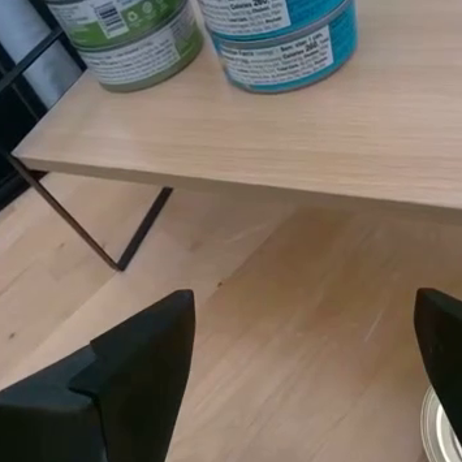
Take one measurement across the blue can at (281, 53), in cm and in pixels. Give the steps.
Physical span: about 7.5 cm
Endpoints: (224, 68), (356, 35)
Span in the image = sqrt((356 - 224)^2 + (68 - 35)^2) = 136 px
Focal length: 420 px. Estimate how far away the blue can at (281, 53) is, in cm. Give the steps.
Depth = focal length * physical span / span in the image = 420 * 7.5 / 136 = 23.2 cm
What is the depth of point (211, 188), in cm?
22.0
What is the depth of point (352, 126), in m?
0.210
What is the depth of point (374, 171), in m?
0.190
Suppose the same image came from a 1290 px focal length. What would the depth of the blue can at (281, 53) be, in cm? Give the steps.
Depth = focal length * physical span / span in the image = 1290 * 7.5 / 136 = 71.1 cm
